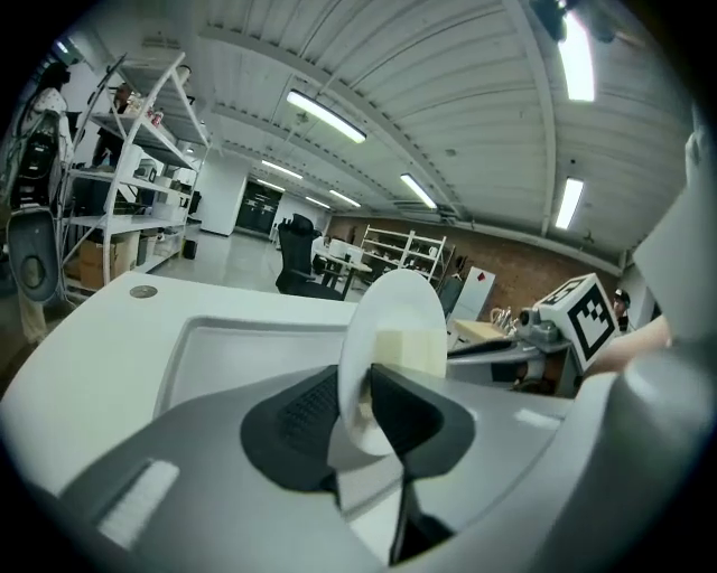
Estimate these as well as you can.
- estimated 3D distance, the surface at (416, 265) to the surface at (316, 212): 287 centimetres
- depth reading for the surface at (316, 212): 420 centimetres
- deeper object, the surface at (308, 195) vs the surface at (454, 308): the surface at (308, 195)
